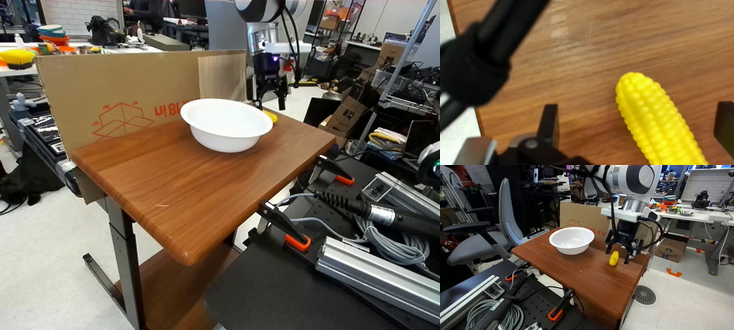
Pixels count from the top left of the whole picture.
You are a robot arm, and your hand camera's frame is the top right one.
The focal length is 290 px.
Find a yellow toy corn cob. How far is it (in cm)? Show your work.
Location: (661, 127)
Edge pixels: (636, 144), (682, 116)
Size in the image = sqrt((682 - 636)**2 + (144 - 116)**2) = 54 px
Physical size ~ 3.0 cm
Distance from the camera = focal length * physical size / size in the image = 290 * 3.0 / 54 = 16.1 cm
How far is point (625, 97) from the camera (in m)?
0.165
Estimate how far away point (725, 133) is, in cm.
15.1
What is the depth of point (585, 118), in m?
0.189
